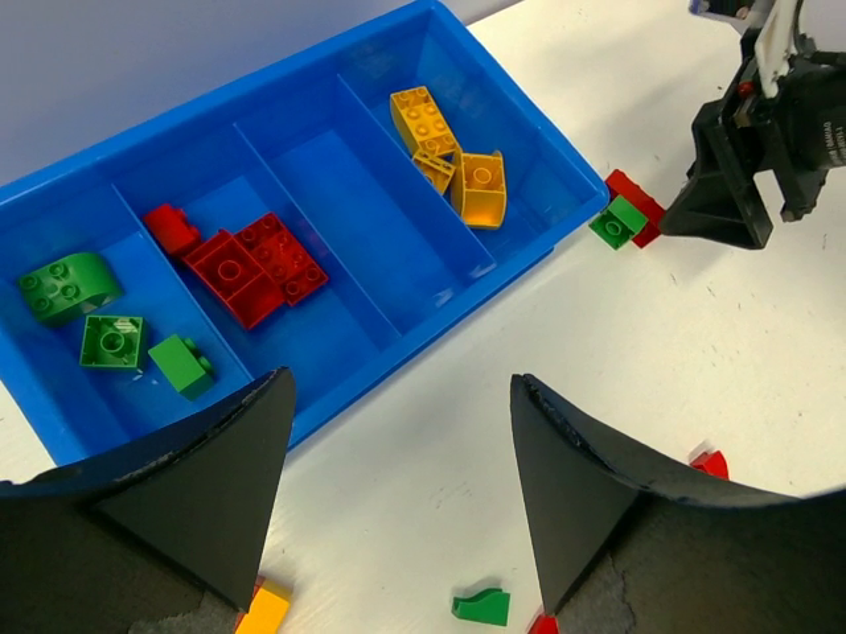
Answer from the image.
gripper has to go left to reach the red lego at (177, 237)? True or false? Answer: true
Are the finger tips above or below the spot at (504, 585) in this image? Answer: above
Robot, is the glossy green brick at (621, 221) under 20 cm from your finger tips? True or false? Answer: false
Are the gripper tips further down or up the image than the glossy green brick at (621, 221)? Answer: down
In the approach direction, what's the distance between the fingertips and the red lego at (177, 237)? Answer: 16.4 cm
